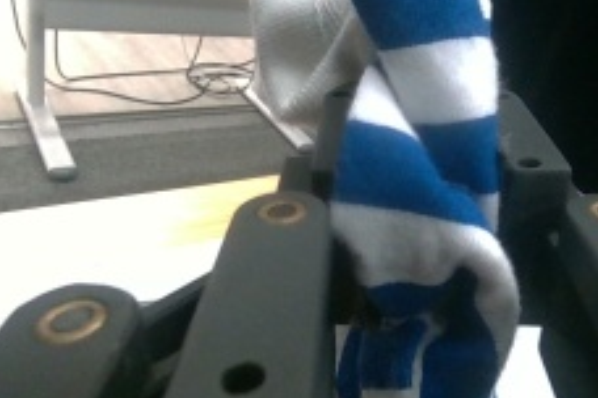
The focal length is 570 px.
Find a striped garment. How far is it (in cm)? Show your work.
Location: (413, 195)
Edges: (336, 187), (498, 175)
Size in pixels = sqrt((498 - 336)^2 + (187 - 175)^2) = 162 px
Physical size ≈ 2.3 cm
Depth = focal length * physical size / size in pixels = 570 * 2.3 / 162 = 8.1 cm
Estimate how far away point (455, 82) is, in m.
0.08
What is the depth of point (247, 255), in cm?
7.1
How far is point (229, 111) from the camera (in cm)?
211.6
